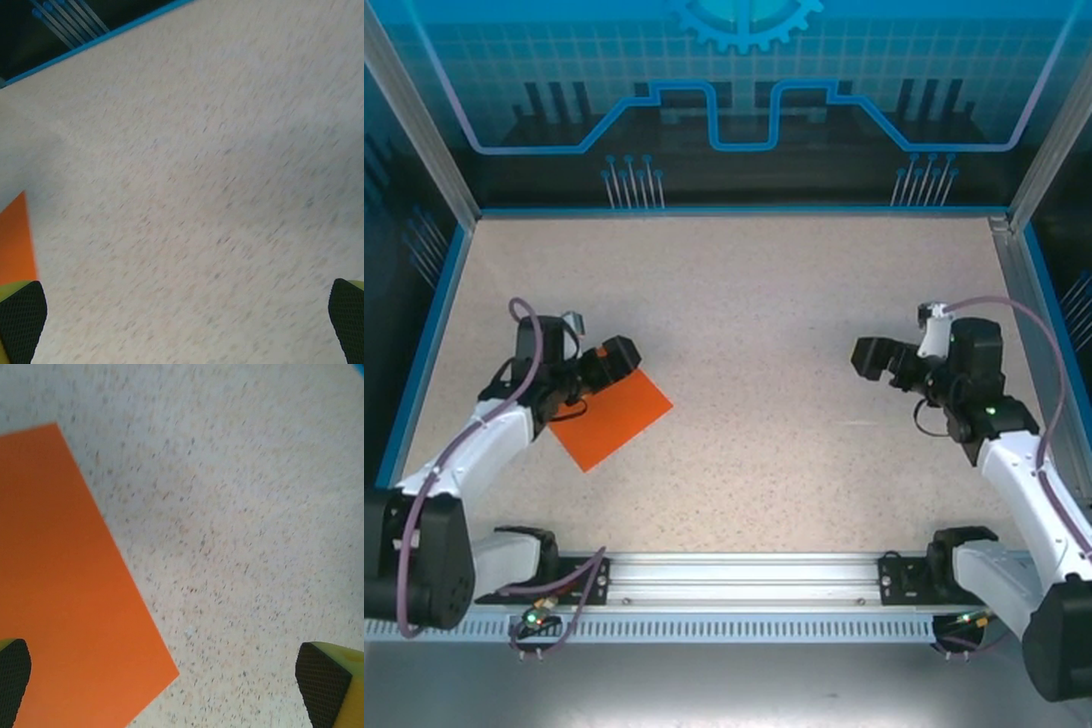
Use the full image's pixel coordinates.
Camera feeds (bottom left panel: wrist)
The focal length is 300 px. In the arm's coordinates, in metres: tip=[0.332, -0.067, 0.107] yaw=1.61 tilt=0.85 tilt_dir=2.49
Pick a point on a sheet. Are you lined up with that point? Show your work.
Sheet: pixel (14, 576)
Spot straight below the gripper: (66, 623)
Error right in the image ≈ -0.030 m
Error up in the image ≈ 0.026 m
Image right, in the arm's axes = (cos(yaw), sin(yaw)) = (cos(1.61), sin(1.61)) = (-0.039, 0.999)
Image up, in the arm's axes = (-sin(yaw), cos(yaw)) = (-0.999, -0.039)
Move = error right · image right + error up · image up = -0.030 · (-0.039, 0.999) + 0.026 · (-0.999, -0.039) = (-0.025, -0.031) m
Goal = tip + move = (0.332, -0.067) + (-0.025, -0.031) = (0.307, -0.098) m
Distance to move = √((-0.025)² + (-0.031)²) = 0.040 m
Lined up (within 0.02 m)? 0.040 ≥ 0.02, so no
